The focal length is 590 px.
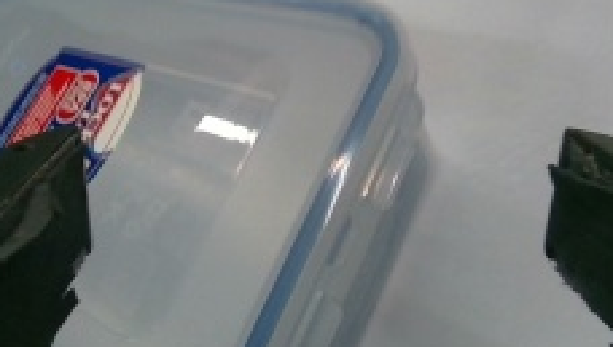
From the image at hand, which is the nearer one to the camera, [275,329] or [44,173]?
[44,173]

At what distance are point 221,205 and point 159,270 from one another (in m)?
0.02

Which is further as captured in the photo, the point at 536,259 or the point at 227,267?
the point at 536,259

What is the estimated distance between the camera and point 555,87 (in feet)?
0.65

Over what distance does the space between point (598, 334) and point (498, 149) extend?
62mm

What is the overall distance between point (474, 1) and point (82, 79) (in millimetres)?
147

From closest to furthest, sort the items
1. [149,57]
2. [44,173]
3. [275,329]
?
[44,173] < [275,329] < [149,57]

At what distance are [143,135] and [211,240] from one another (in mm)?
40

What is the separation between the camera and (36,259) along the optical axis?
0.07m

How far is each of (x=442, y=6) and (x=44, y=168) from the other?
186 millimetres

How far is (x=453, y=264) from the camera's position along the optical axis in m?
0.19

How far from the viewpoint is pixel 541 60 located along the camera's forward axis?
0.671 ft

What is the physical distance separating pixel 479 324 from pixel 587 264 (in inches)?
3.76

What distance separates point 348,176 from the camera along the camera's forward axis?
135 millimetres

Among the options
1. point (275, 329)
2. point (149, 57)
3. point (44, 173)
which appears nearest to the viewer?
point (44, 173)

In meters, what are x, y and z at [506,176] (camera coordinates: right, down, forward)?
(0.064, 0.000, 0.193)

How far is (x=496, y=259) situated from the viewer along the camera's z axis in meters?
0.18

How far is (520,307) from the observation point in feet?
0.58

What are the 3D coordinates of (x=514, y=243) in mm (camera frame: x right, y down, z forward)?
(63, 21, 184)

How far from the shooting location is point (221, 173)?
0.15 meters

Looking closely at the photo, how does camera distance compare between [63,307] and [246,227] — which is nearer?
[63,307]

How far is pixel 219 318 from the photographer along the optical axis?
0.13 m

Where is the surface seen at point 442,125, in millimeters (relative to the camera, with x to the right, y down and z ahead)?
(47, -17, 209)
